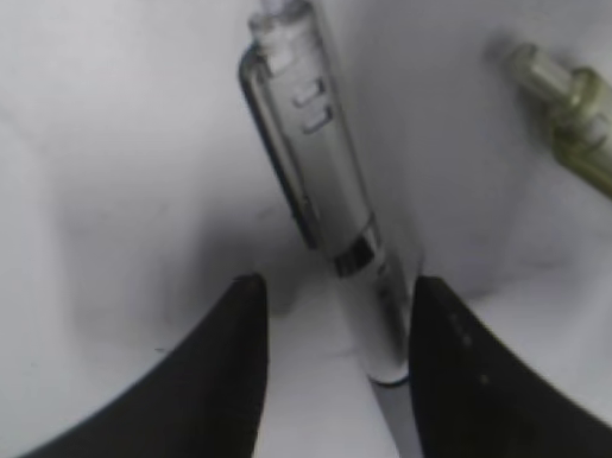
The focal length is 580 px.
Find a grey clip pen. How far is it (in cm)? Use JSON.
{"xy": [286, 72], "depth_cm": 9.9}
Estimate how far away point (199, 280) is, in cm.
13.0
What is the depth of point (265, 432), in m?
0.16
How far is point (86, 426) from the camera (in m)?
0.07
